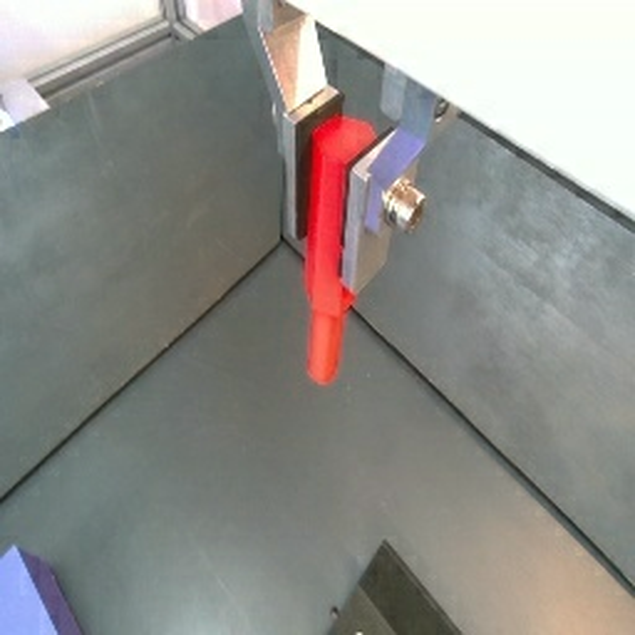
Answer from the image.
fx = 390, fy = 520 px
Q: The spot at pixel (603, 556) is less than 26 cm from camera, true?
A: No
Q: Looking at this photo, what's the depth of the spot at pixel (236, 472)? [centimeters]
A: 38.4
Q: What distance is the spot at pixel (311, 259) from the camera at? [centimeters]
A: 15.6
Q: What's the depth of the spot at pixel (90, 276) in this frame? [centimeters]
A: 38.8
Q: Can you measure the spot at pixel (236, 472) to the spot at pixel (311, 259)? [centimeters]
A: 27.3
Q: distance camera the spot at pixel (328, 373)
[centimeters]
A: 19.5
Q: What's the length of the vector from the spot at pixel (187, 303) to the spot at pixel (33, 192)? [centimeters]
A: 16.5
